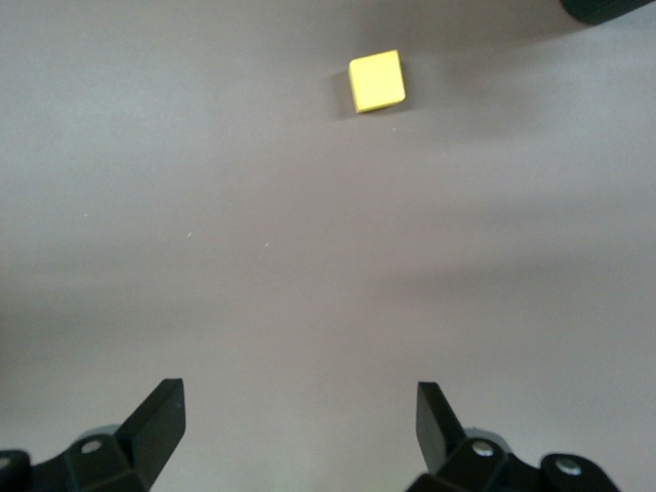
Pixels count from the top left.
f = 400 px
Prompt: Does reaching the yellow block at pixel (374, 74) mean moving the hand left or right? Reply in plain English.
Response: In this image, the yellow block at pixel (374, 74) sits on the gripper's right.

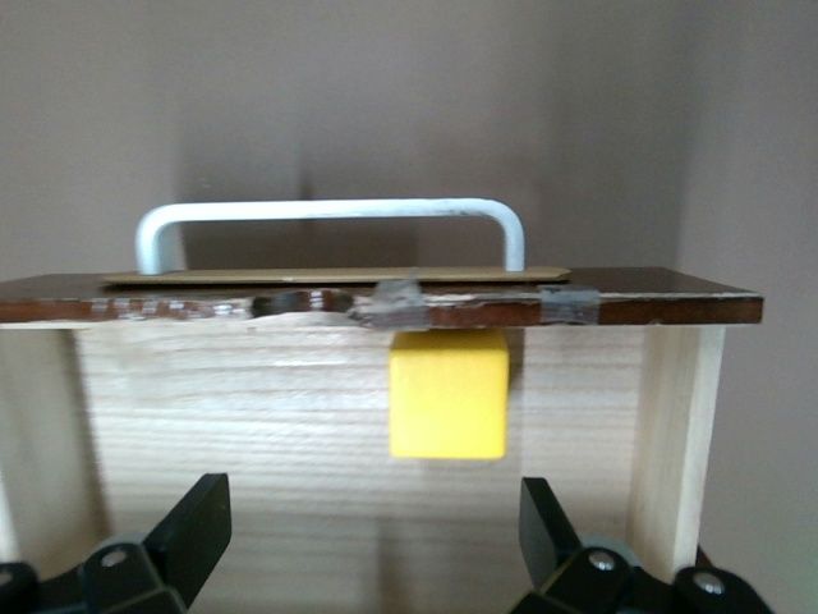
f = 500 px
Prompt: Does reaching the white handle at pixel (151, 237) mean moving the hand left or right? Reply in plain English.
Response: In this image, the white handle at pixel (151, 237) sits on the gripper's left.

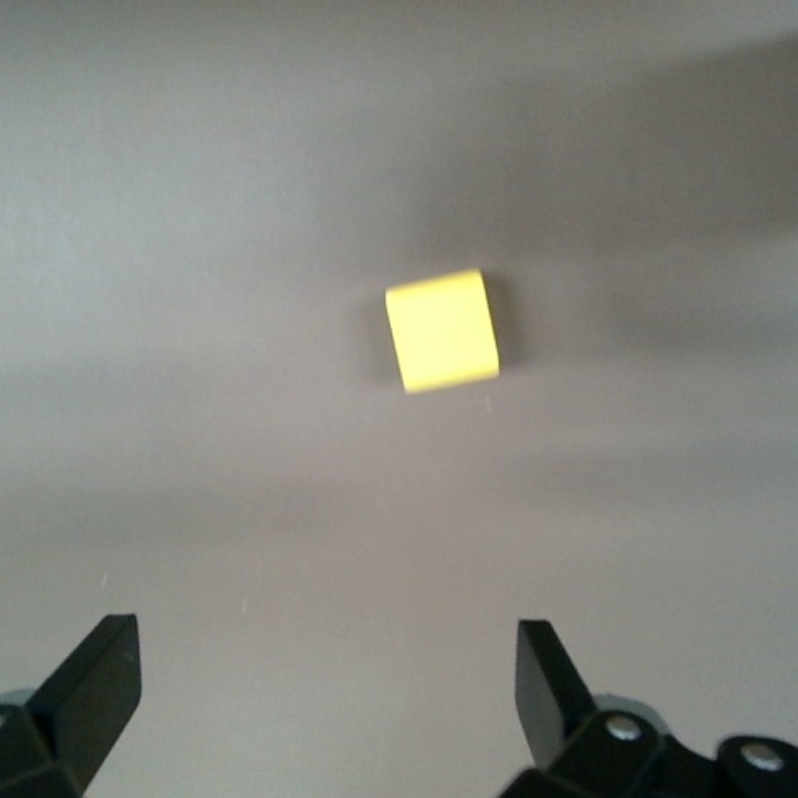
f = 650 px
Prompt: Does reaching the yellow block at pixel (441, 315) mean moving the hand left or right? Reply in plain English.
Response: In this image, the yellow block at pixel (441, 315) sits on the gripper's right.

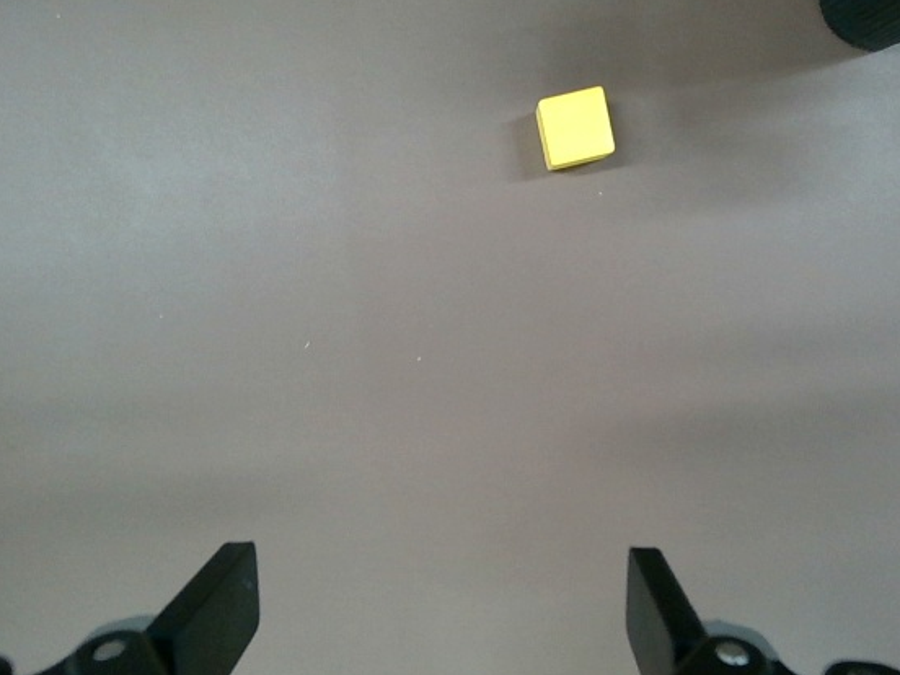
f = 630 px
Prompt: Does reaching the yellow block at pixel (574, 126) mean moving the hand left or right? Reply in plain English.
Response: In this image, the yellow block at pixel (574, 126) sits on the gripper's right.

